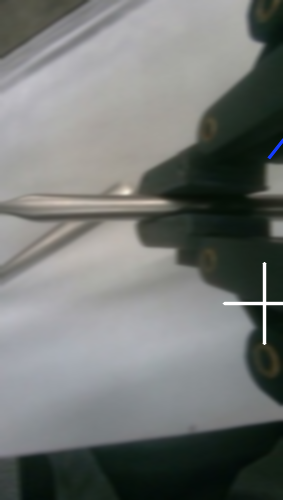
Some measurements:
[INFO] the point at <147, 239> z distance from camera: 98 mm
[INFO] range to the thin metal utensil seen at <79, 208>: 89 mm
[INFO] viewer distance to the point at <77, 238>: 170 mm
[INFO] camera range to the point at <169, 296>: 148 mm
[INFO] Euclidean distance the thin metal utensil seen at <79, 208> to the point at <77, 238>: 83 mm
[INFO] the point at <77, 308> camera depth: 166 mm
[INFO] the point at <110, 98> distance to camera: 171 mm
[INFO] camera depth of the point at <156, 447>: 186 mm
